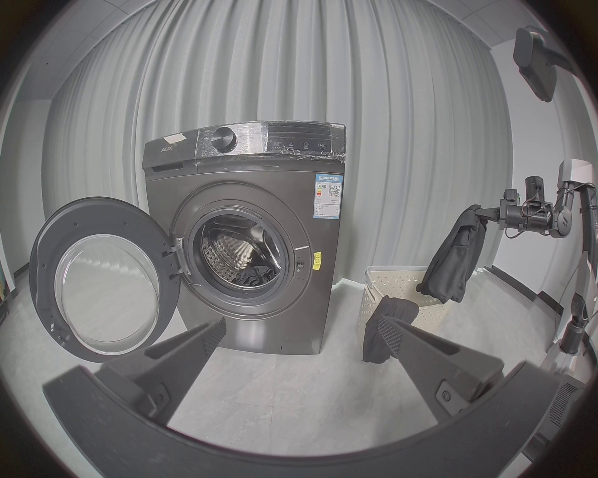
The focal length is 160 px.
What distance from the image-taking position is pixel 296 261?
18.49 inches

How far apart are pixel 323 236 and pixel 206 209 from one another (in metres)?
0.34

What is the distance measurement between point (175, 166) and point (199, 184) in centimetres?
9.7

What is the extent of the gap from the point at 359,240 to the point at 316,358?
0.78 meters

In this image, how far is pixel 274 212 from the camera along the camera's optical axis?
42.4 cm

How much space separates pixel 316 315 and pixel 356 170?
0.86m

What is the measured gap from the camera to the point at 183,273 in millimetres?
496

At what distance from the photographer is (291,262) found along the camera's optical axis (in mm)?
472

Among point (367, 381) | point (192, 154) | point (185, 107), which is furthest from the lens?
point (185, 107)

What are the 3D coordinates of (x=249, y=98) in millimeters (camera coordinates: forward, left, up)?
(734, 285, 813)

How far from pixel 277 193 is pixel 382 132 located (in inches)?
34.39

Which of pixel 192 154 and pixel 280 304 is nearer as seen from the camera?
pixel 192 154

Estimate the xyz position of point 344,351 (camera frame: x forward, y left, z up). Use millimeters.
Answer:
(644, -214, -528)

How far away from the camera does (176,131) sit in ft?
2.44

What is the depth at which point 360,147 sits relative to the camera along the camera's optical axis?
35.81 inches

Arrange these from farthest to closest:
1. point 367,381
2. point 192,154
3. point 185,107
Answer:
point 185,107
point 367,381
point 192,154

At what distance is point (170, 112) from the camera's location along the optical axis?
693 mm

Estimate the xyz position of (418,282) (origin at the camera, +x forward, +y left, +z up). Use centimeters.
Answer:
(70.6, -61.8, -22.9)

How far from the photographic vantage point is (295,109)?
0.80 metres

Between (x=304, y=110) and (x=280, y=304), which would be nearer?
(x=280, y=304)

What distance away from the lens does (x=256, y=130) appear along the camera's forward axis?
34.6 centimetres

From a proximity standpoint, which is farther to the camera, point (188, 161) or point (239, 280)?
point (239, 280)

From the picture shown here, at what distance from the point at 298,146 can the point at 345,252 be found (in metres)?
0.87
